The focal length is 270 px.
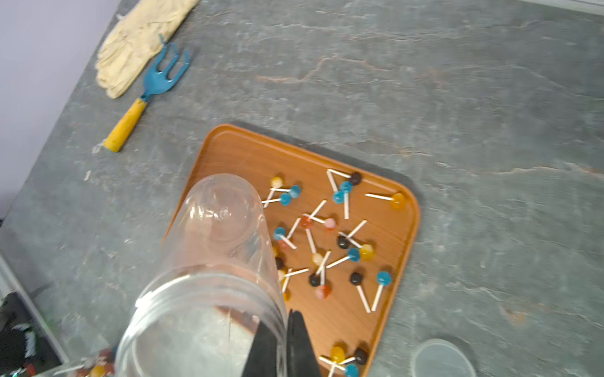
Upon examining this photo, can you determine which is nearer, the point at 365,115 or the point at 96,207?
the point at 365,115

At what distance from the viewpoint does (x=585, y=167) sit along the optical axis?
29.0cm

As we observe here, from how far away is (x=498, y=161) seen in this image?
0.31 m

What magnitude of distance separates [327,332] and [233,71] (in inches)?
14.61

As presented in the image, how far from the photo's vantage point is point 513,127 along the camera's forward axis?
0.31 m

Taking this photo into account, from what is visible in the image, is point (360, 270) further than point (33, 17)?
No

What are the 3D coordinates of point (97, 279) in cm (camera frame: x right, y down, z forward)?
(-34.1, 14.1, 42.2)

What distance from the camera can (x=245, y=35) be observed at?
424mm

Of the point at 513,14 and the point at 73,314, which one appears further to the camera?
the point at 73,314

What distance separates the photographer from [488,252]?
0.980 ft

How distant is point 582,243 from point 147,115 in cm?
58.8

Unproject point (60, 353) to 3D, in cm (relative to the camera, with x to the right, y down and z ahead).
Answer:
(-39.6, 25.1, 41.5)

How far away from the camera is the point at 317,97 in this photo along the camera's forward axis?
0.37 meters

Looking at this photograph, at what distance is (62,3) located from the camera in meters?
0.48

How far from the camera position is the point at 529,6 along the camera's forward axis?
0.33 m

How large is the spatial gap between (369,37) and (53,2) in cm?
60.2

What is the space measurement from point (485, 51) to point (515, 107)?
0.07m

